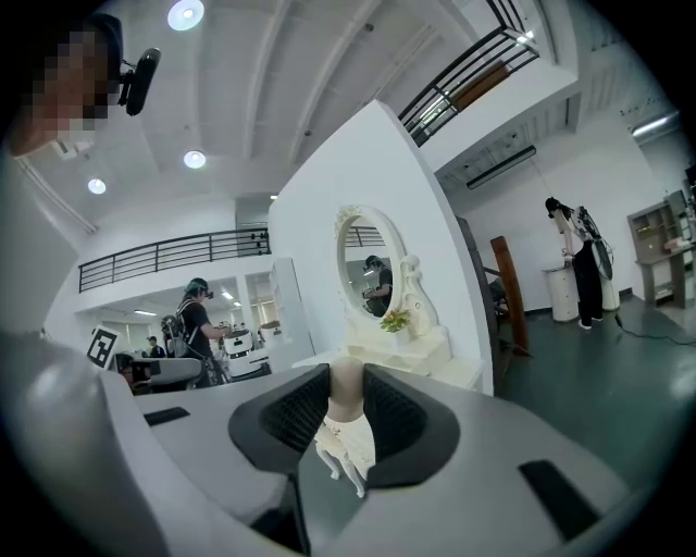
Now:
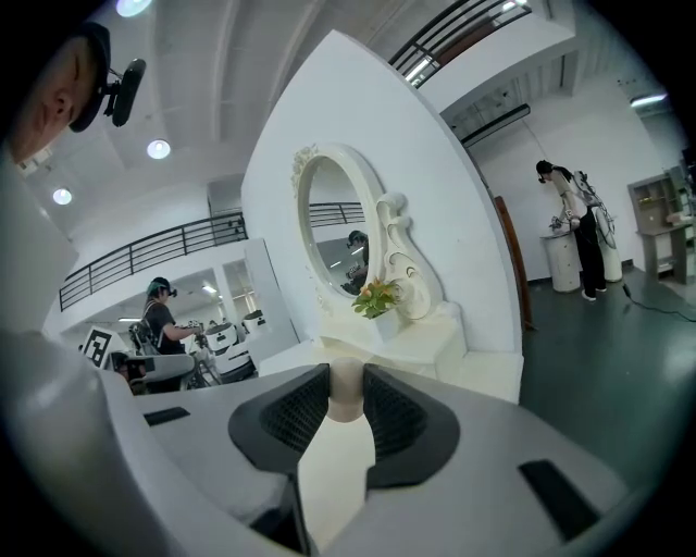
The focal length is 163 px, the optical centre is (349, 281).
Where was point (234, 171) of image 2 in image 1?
[262, 189]
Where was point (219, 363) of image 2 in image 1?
[233, 366]
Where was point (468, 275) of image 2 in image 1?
[451, 310]
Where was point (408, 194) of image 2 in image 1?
[419, 253]
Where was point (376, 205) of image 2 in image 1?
[400, 263]
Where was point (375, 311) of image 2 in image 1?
[394, 328]
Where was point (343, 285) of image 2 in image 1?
[364, 306]
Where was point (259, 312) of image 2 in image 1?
[276, 323]
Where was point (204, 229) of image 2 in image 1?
[230, 239]
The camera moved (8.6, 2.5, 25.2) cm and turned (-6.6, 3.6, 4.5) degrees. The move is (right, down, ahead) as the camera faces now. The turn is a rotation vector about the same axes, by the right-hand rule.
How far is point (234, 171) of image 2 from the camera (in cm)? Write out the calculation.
Match in image 1: (262, 189)
Lens distortion: too large to triangulate
Estimated depth: about 382.5 cm
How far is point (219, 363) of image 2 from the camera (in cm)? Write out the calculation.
Match in image 1: (233, 366)
Lens distortion: too large to triangulate
Estimated depth: about 224.0 cm
